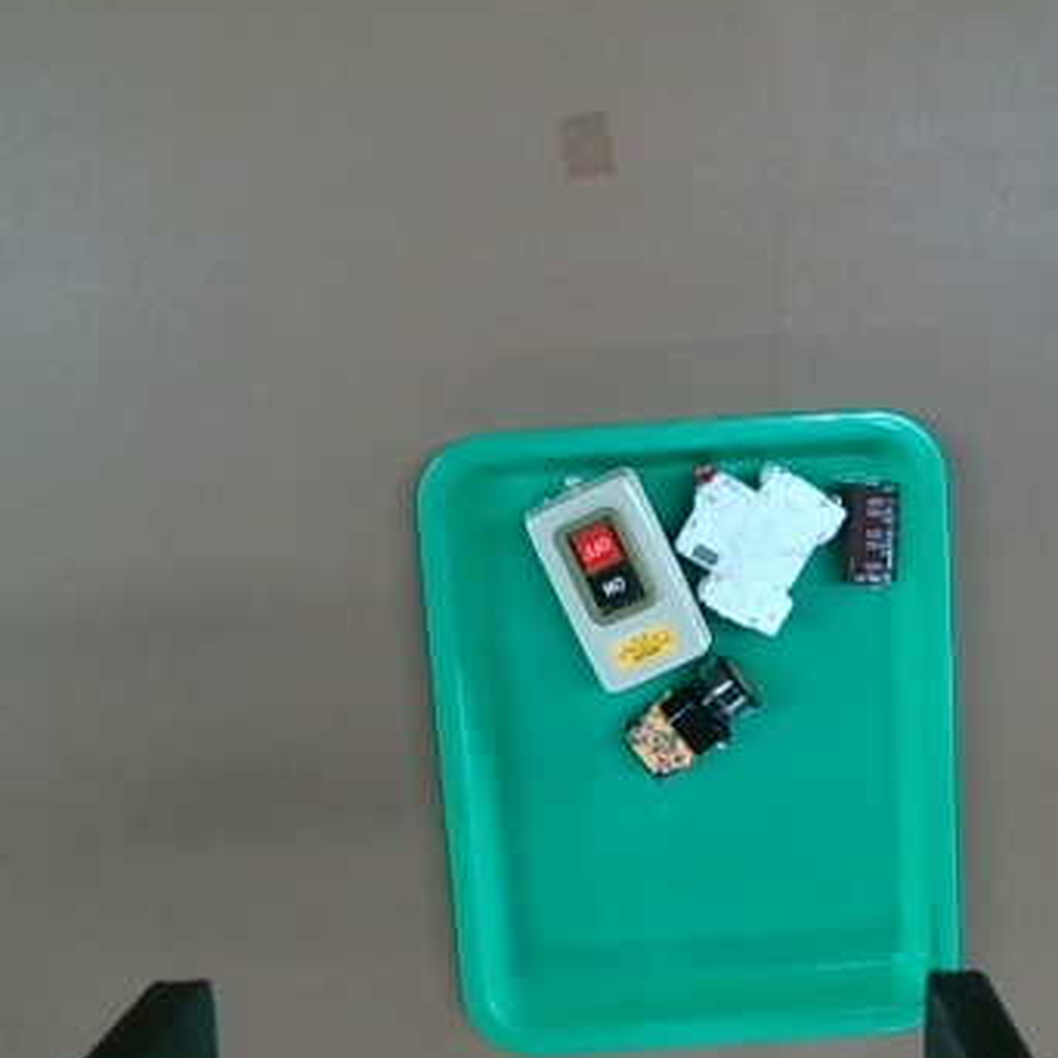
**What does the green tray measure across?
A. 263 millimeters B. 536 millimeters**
A

